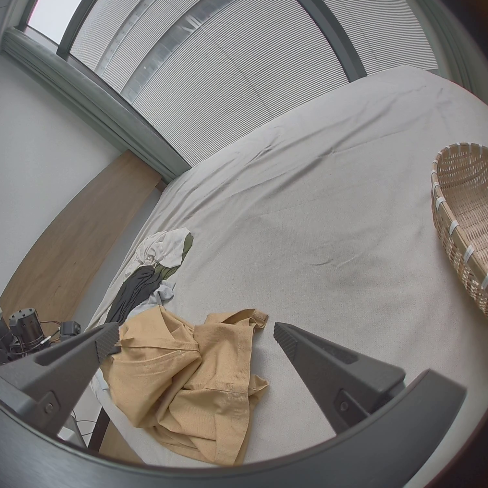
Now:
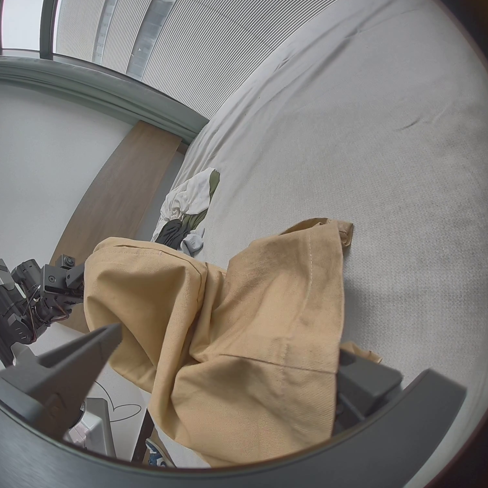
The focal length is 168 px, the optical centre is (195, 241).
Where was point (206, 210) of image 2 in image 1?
[177, 267]
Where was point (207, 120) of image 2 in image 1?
[187, 167]
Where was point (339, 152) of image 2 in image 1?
[274, 266]
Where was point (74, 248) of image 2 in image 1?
[41, 263]
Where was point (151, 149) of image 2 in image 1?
[132, 181]
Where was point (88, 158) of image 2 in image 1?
[71, 174]
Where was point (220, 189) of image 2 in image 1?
[192, 254]
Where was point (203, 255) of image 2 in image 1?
[173, 305]
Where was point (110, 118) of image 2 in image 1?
[101, 138]
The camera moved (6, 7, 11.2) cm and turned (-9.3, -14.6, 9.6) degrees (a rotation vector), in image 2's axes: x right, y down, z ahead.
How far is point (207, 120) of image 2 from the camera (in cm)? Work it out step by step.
Match in image 1: (187, 167)
Lens distortion: too large to triangulate
Depth by eye ≈ 107.8 cm
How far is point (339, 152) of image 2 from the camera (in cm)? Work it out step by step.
Match in image 1: (274, 266)
Lens distortion: too large to triangulate
Depth by eye ≈ 13.7 cm
